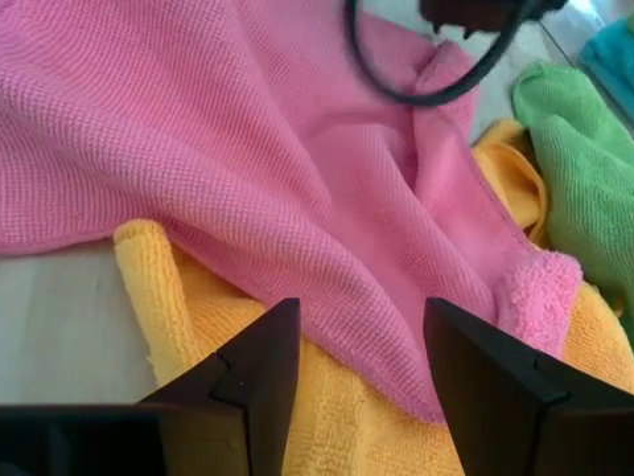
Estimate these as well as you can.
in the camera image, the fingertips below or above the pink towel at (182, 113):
Below.
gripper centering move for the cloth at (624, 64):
Right: 25.5 centimetres; up: 7.0 centimetres.
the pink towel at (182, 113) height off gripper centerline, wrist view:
Up: 4.2 centimetres.
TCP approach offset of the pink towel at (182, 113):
10.6 centimetres.
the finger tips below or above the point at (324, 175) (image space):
Below.
